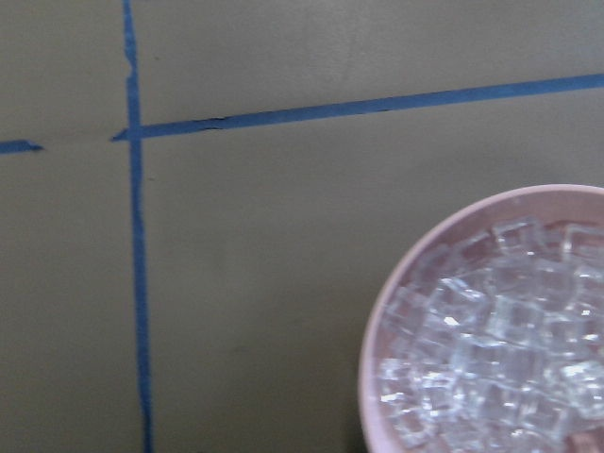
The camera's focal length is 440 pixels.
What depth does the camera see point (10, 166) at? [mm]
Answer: ~341 mm.
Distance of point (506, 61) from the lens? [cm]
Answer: ~33 cm.
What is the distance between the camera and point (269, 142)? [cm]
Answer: ~33 cm.
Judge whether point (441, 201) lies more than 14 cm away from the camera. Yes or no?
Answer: Yes.
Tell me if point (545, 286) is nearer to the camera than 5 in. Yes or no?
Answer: No.
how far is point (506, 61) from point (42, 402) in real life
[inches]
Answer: ~17 in.
